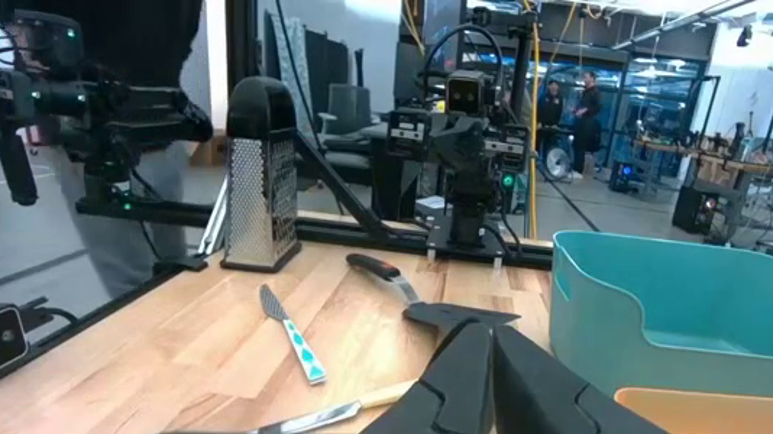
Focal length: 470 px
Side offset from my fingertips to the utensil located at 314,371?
left 12.9 cm
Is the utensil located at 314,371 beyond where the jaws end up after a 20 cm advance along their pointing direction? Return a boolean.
true
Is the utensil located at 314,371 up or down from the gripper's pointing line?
down
